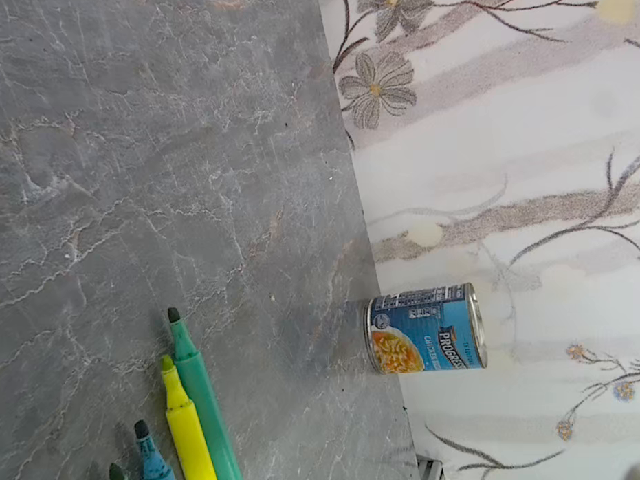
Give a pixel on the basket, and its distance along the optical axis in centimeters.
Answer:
Basket not visible
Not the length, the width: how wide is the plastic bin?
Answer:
Not in view
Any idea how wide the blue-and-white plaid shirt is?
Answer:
Not in the image
